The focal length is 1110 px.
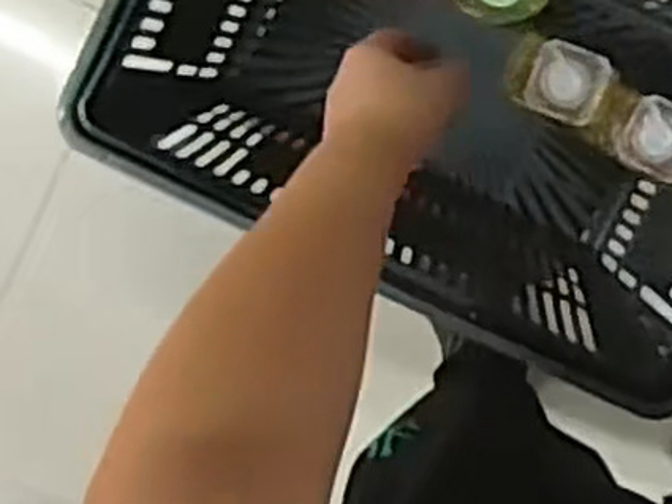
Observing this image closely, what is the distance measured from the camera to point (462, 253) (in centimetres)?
99.4

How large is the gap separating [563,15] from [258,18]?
27.2 cm

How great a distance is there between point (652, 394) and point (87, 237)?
3.446 feet

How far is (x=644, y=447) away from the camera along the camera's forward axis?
1384 mm

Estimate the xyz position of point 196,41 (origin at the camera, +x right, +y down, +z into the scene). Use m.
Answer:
(-0.111, -0.168, 0.879)

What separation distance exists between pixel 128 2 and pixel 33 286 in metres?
0.906

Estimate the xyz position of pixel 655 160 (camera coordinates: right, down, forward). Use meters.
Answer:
(0.226, -0.065, 0.770)

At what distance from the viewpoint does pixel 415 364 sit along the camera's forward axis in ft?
4.381

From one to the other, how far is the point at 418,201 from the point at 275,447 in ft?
1.915

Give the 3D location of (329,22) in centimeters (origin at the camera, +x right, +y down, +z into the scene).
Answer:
(-0.6, -21.4, 102.4)

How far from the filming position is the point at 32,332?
159.9cm

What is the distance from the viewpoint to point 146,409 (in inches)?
16.05

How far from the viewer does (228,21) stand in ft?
3.082

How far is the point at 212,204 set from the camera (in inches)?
31.04

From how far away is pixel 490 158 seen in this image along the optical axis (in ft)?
3.250

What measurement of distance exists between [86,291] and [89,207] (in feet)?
0.400

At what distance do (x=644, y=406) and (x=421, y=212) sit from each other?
12.47 inches

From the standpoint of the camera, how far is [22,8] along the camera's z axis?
2164 mm
